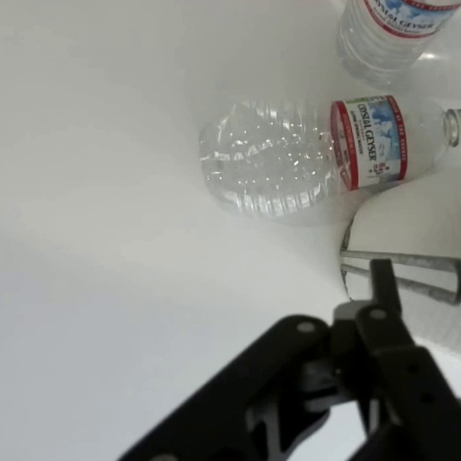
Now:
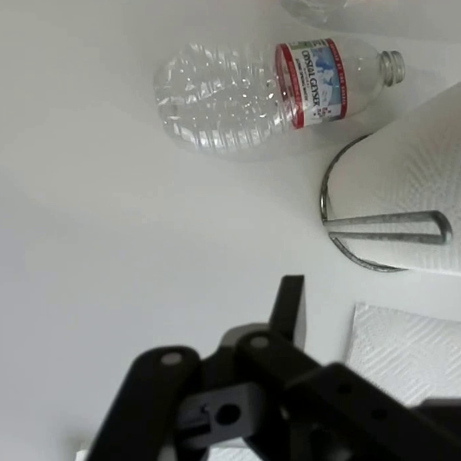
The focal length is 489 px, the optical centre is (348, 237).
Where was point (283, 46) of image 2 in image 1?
[339, 103]
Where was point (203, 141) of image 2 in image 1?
[247, 202]
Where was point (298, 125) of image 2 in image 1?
[352, 185]
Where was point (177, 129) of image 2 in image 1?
[221, 189]
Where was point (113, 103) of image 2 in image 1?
[155, 160]
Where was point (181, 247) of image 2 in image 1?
[217, 316]
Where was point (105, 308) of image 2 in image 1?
[132, 379]
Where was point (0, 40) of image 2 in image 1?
[44, 91]
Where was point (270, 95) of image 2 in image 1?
[322, 152]
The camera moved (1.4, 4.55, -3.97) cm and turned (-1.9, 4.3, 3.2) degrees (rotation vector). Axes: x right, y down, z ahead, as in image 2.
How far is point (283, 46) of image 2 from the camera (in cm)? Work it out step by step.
In image 1: (339, 103)
Lens distortion: small
Without the rotation = (339, 103) rotated by (1.9, -4.3, -3.2) degrees = (294, 86)
Disparity in y = 86 - 46 = 40 px
Pixels from centre = 86 - 237 = -151 px
Depth = (focal length * move down - pixels from centre * move ahead) / disparity = (489 * 4.55 - (-151) * (-3.97)) / 40 = (2224.95 - 599.47) / 40 = 1625.48 / 40 = 40.6 cm
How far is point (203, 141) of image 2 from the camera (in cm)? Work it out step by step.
In image 1: (247, 202)
Lens distortion: small
Without the rotation = (247, 202) rotated by (1.9, -4.3, -3.2) degrees = (205, 192)
Disparity in y = 192 - 141 = 51 px
Pixels from centre = 192 - 237 = -45 px
Depth = (focal length * move down - pixels from centre * move ahead) / disparity = (489 * 4.55 - (-45) * (-3.97)) / 51 = (2224.95 - 178.65) / 51 = 2046.3 / 51 = 40.1 cm
